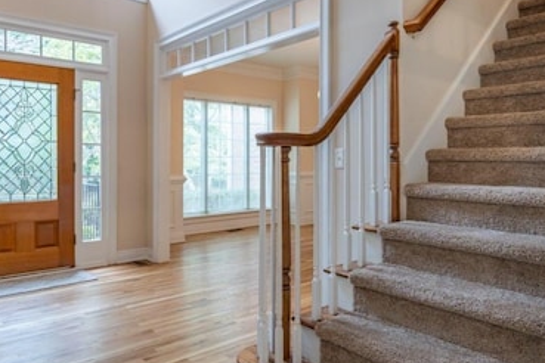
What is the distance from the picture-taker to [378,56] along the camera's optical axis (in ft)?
7.75

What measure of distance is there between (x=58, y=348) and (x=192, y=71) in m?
2.83

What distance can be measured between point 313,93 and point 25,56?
453 cm

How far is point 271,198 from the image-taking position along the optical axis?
2071mm

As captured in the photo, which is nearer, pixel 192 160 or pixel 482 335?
pixel 482 335

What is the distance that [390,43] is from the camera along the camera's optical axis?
2.39 meters

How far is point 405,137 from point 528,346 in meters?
1.28

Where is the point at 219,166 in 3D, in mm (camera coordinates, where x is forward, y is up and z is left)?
(7040, 245, 838)

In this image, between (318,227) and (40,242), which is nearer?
(318,227)

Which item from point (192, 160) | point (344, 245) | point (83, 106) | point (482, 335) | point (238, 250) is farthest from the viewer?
point (192, 160)

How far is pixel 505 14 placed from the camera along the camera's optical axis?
3.11 meters

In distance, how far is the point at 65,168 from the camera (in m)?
4.45

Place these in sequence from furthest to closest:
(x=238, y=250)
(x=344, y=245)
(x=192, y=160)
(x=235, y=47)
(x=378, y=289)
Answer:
1. (x=192, y=160)
2. (x=238, y=250)
3. (x=235, y=47)
4. (x=344, y=245)
5. (x=378, y=289)

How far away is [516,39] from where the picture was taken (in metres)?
2.92

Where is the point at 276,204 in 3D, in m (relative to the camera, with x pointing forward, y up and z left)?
(2.02, -0.10, -0.02)

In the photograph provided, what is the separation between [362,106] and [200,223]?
477cm

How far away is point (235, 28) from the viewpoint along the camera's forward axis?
3.85 meters

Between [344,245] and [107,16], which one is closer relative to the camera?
[344,245]

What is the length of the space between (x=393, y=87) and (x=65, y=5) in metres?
3.56

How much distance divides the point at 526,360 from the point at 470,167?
117cm

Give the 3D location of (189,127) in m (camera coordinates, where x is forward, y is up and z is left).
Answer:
(6.66, 0.81, 1.23)

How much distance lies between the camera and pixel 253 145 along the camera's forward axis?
7339 mm

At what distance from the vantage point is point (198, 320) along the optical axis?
3.12 m
